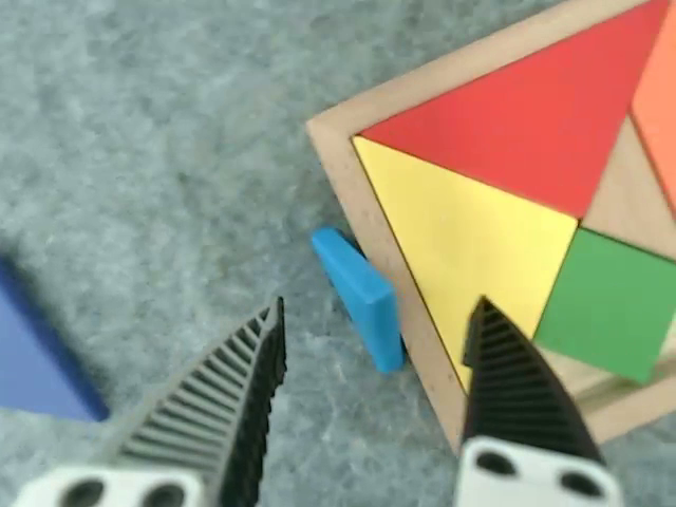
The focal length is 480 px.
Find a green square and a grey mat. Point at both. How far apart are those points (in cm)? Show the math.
Green square: at (607, 306), depth ≈ 13.0 cm
Grey mat: at (160, 160), depth ≈ 13.4 cm
Difference across the image ≈ 12.9 cm
Depth difference = 13.4 - 13.0 = 0.4 cm
Distance = √(difference across the image² + depth difference²) = √(12.9² + 0.4²) = 12.9 cm
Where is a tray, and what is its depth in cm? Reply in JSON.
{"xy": [364, 210], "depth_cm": 12.6}
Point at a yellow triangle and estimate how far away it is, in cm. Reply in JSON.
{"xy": [465, 244], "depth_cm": 12.8}
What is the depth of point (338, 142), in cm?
12.6
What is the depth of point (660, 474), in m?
0.137
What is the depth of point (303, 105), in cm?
13.4
